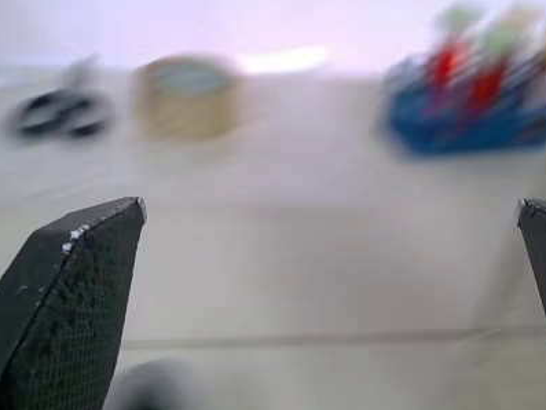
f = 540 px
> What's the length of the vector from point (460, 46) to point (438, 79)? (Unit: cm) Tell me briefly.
The actual distance between point (460, 46) and point (438, 79) is close to 3.7cm.
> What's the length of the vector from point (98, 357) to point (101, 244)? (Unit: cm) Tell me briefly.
The actual distance between point (98, 357) and point (101, 244) is close to 1.6cm.
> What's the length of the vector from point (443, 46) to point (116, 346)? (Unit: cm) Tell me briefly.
The actual distance between point (443, 46) and point (116, 346) is close to 50.2cm.
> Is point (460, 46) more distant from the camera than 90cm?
No
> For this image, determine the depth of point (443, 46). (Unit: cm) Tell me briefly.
Seen from the camera, point (443, 46) lies at a depth of 51.8cm.
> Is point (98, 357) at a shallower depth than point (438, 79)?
Yes
